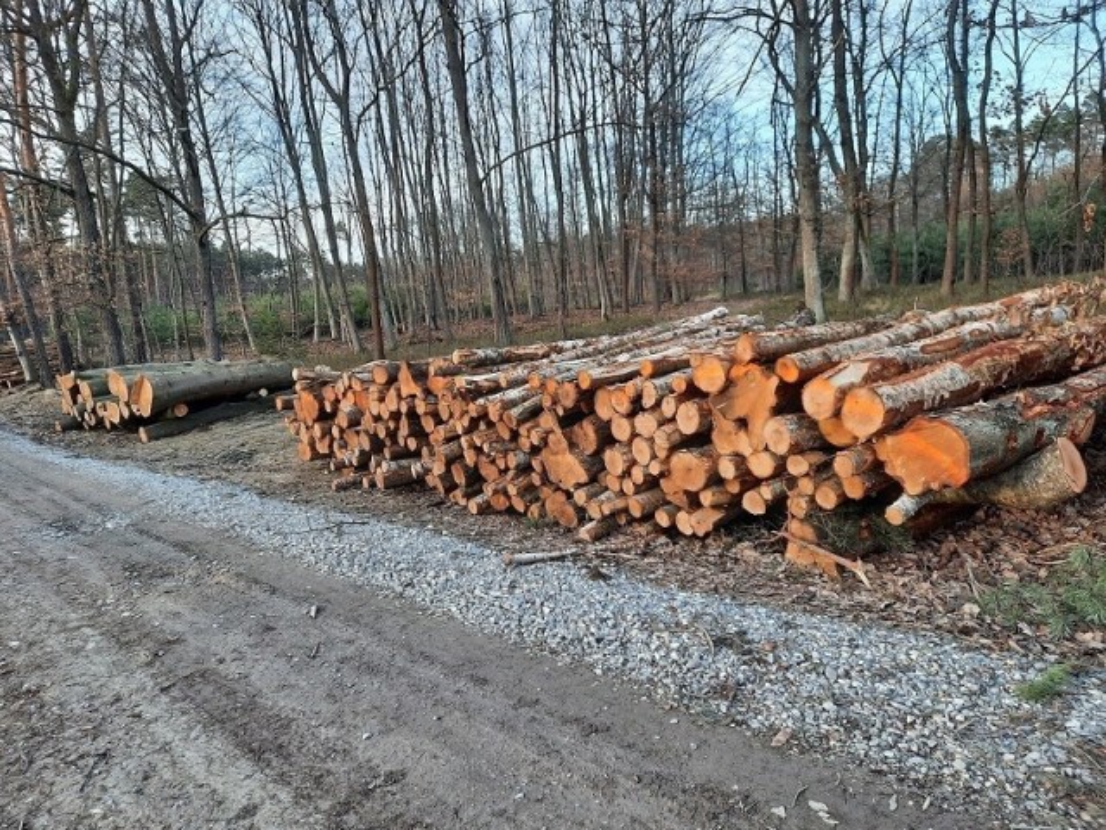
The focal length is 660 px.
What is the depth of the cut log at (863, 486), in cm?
400.4
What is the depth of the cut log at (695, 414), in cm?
461.3
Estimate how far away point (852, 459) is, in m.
3.96
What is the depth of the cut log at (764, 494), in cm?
441.8
